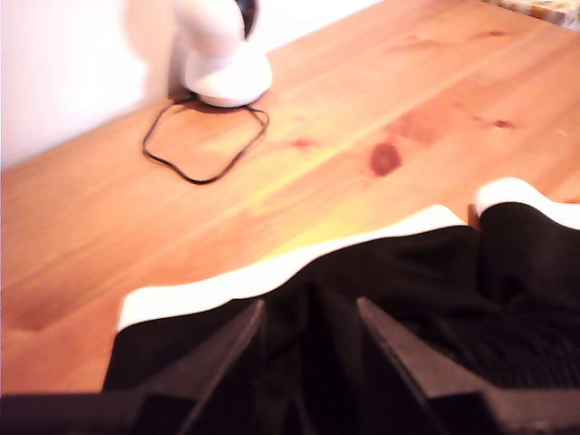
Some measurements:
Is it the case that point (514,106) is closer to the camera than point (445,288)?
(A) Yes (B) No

(B)

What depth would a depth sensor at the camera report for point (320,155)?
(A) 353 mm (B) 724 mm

(A)

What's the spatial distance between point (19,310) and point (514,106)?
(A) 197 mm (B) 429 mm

(B)

